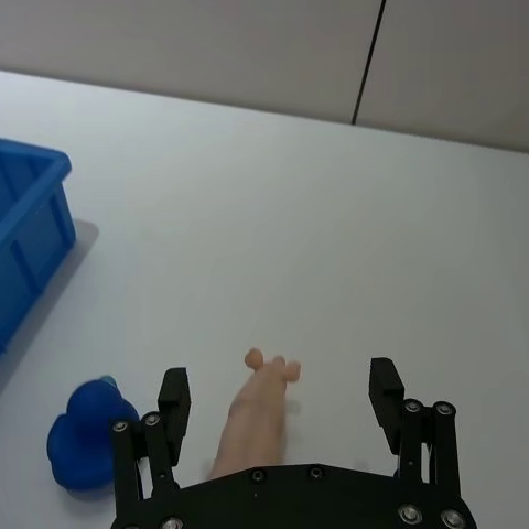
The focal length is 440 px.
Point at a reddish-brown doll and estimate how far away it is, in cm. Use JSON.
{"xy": [252, 434], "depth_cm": 20.0}
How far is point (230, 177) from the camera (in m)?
0.407
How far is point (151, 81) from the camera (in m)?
0.501
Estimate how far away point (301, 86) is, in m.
0.485
